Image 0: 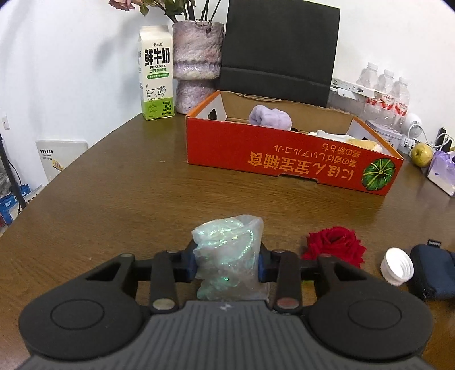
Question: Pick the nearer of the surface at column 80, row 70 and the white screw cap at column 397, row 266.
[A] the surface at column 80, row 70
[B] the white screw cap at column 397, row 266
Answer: [B] the white screw cap at column 397, row 266

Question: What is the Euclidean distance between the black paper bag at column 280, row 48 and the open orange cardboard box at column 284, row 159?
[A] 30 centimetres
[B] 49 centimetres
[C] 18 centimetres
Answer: [A] 30 centimetres

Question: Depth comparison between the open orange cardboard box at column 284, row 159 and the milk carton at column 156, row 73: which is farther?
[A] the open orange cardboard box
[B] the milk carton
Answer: [B] the milk carton

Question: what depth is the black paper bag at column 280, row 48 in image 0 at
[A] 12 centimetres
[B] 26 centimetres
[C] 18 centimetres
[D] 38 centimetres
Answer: [D] 38 centimetres

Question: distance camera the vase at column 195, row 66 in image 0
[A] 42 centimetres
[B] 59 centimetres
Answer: [A] 42 centimetres

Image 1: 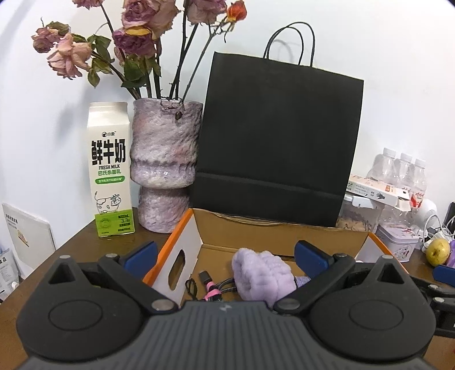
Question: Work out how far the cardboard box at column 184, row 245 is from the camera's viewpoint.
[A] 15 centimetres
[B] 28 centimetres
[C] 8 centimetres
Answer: [B] 28 centimetres

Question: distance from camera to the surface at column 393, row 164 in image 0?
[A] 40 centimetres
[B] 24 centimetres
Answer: [B] 24 centimetres

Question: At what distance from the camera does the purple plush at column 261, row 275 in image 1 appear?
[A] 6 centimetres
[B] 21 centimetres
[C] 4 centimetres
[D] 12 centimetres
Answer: [B] 21 centimetres

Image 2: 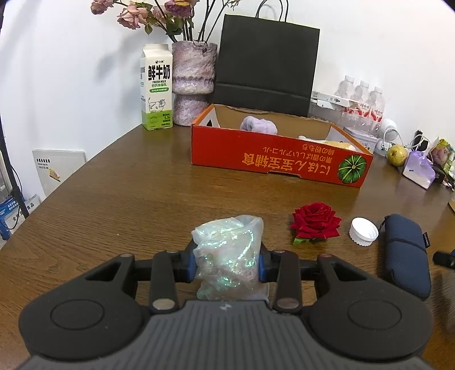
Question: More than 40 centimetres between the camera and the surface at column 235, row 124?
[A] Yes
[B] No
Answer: [A] Yes

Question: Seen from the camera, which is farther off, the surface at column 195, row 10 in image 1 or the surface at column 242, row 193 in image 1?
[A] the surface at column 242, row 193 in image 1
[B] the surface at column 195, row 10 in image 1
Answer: [A] the surface at column 242, row 193 in image 1

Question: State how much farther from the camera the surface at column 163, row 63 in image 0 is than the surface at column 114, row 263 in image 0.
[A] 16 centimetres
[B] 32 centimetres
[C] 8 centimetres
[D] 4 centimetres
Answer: [B] 32 centimetres

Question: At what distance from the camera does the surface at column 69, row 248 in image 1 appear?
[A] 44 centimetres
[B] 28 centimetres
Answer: [B] 28 centimetres

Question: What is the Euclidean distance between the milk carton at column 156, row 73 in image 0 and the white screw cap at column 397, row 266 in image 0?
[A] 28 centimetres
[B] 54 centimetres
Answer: [B] 54 centimetres

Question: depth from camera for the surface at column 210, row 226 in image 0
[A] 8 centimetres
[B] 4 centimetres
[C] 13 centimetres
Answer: [C] 13 centimetres

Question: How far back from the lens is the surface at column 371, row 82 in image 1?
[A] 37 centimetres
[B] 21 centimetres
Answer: [A] 37 centimetres

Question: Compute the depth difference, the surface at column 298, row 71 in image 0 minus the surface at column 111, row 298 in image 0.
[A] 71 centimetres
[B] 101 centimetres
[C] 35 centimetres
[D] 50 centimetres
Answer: [C] 35 centimetres

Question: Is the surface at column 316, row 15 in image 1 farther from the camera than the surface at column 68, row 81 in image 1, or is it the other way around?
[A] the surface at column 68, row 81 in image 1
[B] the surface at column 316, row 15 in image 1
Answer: [A] the surface at column 68, row 81 in image 1

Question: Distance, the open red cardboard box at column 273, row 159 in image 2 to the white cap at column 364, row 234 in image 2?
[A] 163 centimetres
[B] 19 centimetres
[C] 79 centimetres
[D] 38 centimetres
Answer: [B] 19 centimetres

